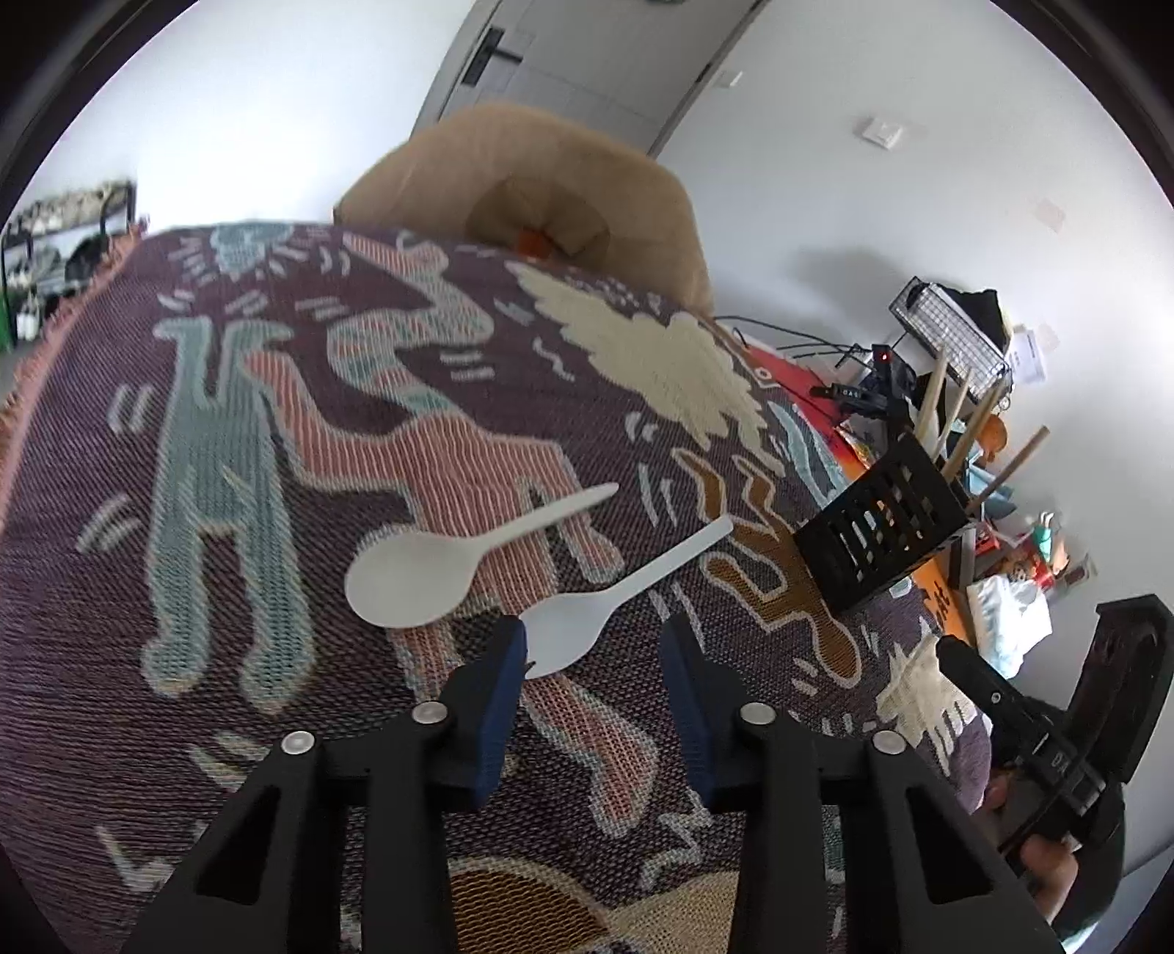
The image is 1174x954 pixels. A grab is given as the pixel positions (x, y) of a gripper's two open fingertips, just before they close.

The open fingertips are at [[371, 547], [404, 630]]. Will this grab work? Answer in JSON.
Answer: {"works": false, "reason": "finger_hits_object"}

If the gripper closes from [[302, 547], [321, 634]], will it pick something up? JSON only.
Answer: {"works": false, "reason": "misses"}

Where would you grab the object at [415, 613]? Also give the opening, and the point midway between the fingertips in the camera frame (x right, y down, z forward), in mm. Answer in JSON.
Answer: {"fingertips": [[491, 509], [526, 569]], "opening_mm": 33, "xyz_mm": [-36, 12, 194]}

